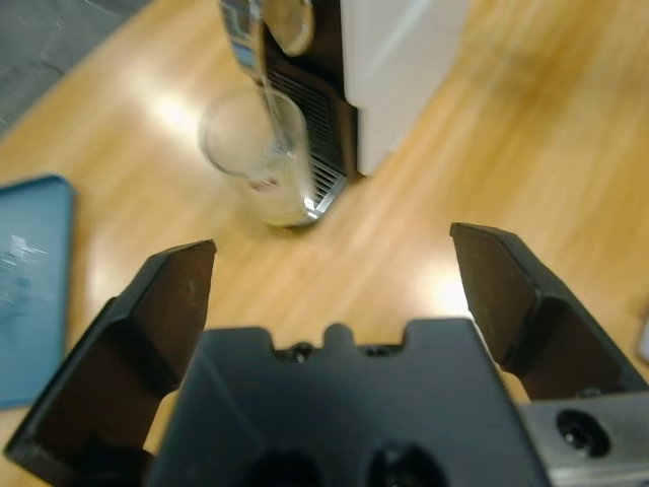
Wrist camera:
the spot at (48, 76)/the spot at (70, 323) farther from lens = spot at (48, 76)
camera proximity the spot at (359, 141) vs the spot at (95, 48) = spot at (359, 141)
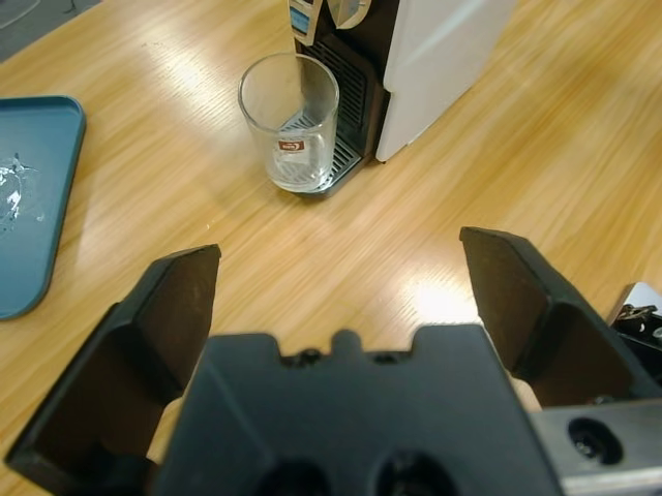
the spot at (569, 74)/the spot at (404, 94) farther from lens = spot at (569, 74)
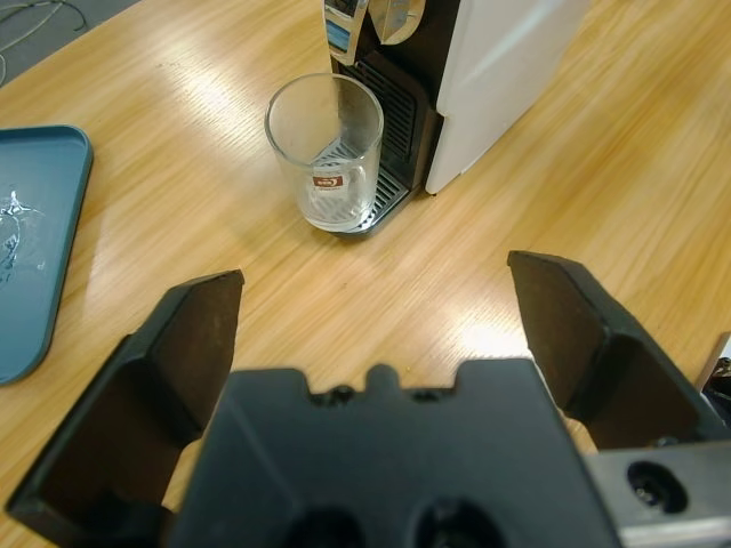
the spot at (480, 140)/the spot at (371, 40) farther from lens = spot at (480, 140)
